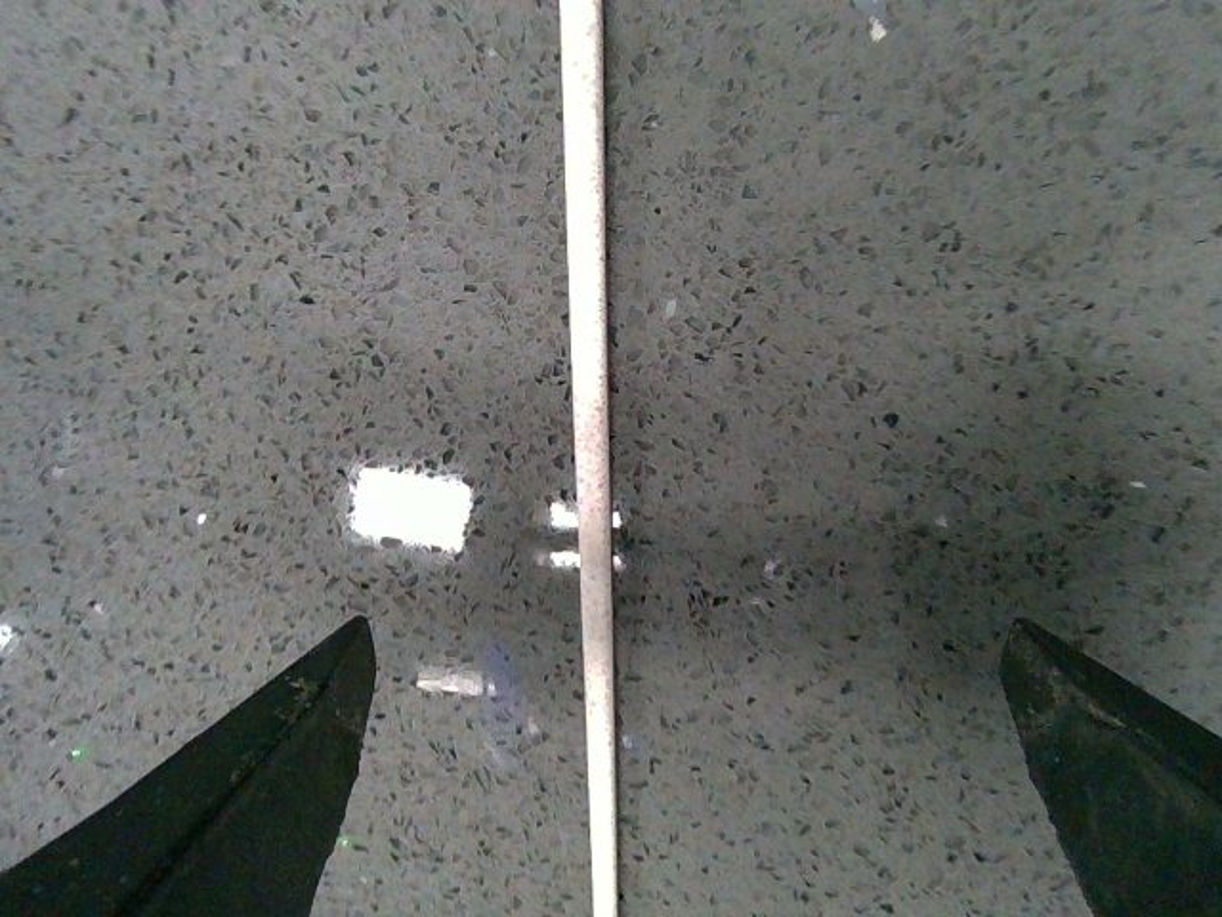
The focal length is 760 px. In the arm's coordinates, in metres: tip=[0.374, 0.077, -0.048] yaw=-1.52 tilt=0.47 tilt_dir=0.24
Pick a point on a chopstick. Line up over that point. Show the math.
Chopstick: at (589, 461)
Spot straight below the gripper: (675, 568)
Gap right in the image: about -0.017 m
Gap up in the image: about 0.021 m
Image right, in the arm's axes = (cos(yaw), sin(yaw)) = (cos(-1.52), sin(-1.52)) = (0.051, -0.999)
Image up, in the arm's axes = (-sin(yaw), cos(yaw)) = (0.999, 0.051)
Move = gap right * image right + gap up * image up = -0.017 * (0.051, -0.999) + 0.021 * (0.999, 0.051) = (0.020, 0.018) m
Target = tip + move = (0.374, 0.077) + (0.020, 0.018) = (0.394, 0.095) m
Length of the move = sqrt(0.020^2 + 0.018^2) = 0.027 m
Lined up before the move (within 0.02 m)? 0.027 >= 0.02, so no
